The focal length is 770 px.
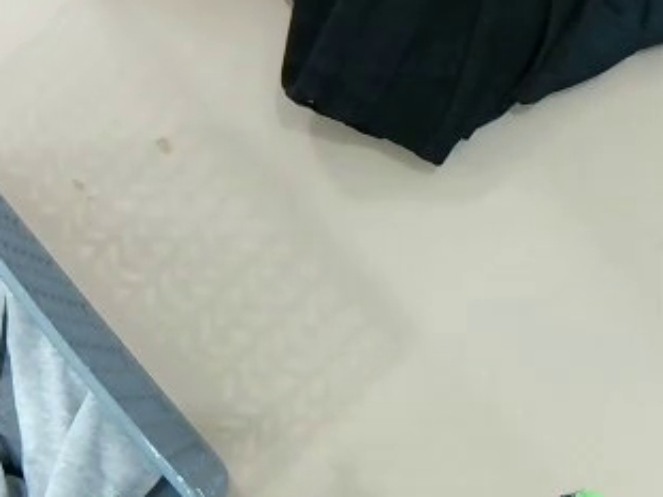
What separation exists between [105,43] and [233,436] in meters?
0.261

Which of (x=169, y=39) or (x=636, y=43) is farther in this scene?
(x=169, y=39)

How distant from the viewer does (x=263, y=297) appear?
1.472 ft

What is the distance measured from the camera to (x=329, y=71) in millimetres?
402

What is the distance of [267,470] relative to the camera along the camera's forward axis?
1.426ft

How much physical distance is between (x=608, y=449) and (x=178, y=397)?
25.8 centimetres

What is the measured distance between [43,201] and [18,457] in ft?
0.520

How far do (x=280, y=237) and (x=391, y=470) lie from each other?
0.493 feet

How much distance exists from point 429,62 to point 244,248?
0.499ft

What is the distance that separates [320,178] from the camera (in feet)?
1.501

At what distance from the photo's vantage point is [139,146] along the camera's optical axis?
18.28 inches

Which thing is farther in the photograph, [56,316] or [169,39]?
[169,39]

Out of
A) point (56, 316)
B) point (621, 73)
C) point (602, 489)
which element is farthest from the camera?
point (621, 73)

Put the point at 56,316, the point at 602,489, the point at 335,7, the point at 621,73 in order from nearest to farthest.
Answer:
the point at 56,316 → the point at 335,7 → the point at 602,489 → the point at 621,73

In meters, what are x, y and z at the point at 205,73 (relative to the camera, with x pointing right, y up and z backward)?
(-0.078, 0.109, -0.470)

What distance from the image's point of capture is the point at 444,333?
17.42 inches

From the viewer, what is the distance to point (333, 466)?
434 mm

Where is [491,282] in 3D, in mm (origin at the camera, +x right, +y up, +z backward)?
(94, -20, -446)

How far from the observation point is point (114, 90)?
0.470m

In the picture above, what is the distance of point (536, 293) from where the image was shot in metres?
0.444

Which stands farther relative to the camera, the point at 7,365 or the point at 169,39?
the point at 169,39

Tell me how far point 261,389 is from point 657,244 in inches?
10.05

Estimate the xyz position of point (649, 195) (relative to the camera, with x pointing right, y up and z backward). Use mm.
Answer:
(196, 34, -450)
